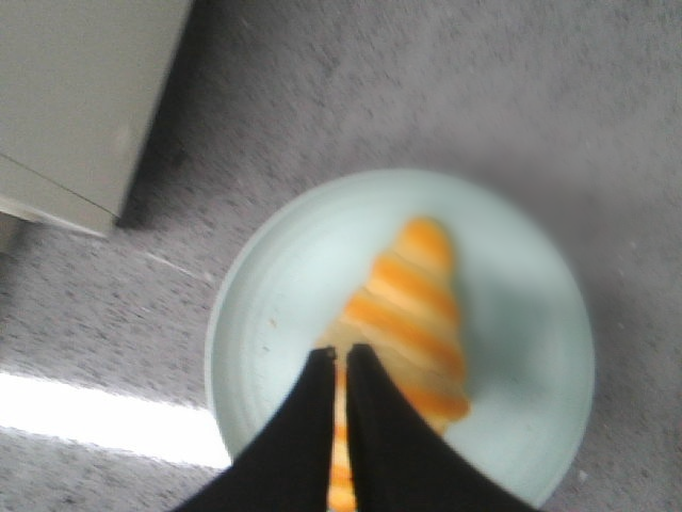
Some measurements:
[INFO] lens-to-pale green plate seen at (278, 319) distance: 295 millimetres
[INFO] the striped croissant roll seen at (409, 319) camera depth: 260 millimetres
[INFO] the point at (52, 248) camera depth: 299 millimetres
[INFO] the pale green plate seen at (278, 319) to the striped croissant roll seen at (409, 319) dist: 78 millimetres
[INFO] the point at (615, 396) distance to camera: 304 millimetres
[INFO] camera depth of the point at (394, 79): 327 millimetres
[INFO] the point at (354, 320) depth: 267 millimetres
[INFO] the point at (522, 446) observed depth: 291 millimetres
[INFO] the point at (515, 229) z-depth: 290 millimetres
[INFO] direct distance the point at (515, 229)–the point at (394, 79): 120 millimetres
